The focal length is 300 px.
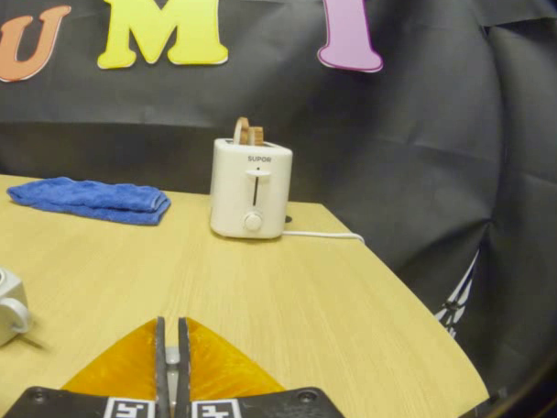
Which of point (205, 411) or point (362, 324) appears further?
point (362, 324)

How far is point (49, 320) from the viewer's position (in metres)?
0.192

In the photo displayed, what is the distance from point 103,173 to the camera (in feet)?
2.116

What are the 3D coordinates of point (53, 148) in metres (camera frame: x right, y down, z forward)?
(-0.600, -0.191, 0.604)

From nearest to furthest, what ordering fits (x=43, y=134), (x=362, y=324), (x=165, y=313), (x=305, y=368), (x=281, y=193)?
(x=305, y=368) < (x=165, y=313) < (x=362, y=324) < (x=281, y=193) < (x=43, y=134)

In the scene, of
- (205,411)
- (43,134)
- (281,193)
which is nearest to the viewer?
(205,411)

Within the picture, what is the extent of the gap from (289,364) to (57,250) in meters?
0.344

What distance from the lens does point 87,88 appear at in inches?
22.43

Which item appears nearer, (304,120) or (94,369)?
(94,369)

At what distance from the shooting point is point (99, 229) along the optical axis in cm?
41.5

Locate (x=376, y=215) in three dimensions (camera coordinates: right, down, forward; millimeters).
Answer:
(251, 22, 709)

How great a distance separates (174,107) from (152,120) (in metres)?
0.065

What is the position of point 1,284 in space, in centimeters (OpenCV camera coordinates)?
(-19.9, 7.3, 13.8)

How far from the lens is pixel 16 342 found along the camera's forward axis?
147 millimetres

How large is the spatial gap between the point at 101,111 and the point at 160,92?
0.169 meters

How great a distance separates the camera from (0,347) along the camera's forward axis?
13.0 centimetres

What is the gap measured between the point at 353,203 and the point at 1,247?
0.721m

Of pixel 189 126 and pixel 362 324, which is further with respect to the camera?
pixel 189 126

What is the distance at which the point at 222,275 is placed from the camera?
14.09 inches

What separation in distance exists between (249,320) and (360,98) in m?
0.574

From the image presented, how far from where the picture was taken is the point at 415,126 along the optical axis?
0.632 metres

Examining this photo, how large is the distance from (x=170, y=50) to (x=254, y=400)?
2.417ft

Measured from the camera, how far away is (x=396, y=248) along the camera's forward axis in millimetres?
725
